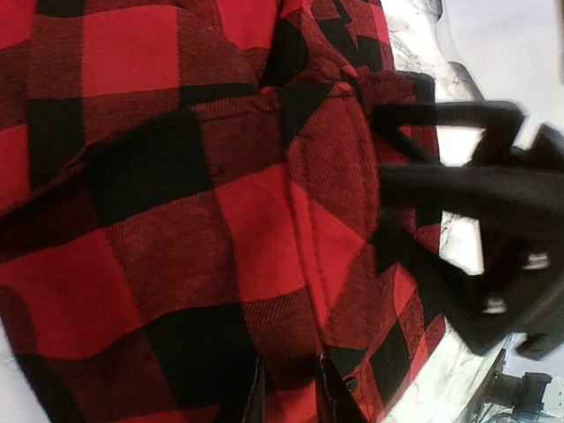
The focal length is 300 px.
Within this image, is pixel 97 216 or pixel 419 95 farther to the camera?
pixel 419 95

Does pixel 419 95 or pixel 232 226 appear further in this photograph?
pixel 419 95

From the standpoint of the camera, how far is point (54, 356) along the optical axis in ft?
0.24

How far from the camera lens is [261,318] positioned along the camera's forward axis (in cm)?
9.8

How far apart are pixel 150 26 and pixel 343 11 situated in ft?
0.48

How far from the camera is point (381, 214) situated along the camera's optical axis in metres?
0.10

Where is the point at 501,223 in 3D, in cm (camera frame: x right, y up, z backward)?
(5.8, -0.3, -6.4)

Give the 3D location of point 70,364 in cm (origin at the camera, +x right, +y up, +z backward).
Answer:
(-7.4, -5.3, -7.7)

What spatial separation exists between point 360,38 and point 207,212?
17.3 cm

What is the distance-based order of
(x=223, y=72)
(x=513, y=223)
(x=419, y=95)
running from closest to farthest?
(x=513, y=223) → (x=223, y=72) → (x=419, y=95)

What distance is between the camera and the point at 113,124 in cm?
9.5

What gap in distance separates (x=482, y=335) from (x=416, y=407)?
23.5cm

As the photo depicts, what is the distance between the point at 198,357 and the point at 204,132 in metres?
0.08

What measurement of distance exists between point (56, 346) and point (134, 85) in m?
0.10

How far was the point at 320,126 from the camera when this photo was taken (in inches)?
3.63

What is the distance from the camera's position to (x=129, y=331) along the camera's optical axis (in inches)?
3.44

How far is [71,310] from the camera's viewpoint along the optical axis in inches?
3.12

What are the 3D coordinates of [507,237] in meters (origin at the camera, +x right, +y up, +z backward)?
(0.070, -0.008, -0.074)

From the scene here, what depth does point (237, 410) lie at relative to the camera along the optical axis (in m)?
0.06

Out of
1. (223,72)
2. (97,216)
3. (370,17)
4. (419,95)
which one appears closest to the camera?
(97,216)

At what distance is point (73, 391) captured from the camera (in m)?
0.08

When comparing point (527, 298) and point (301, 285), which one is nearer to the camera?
point (527, 298)

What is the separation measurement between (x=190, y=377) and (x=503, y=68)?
413 millimetres
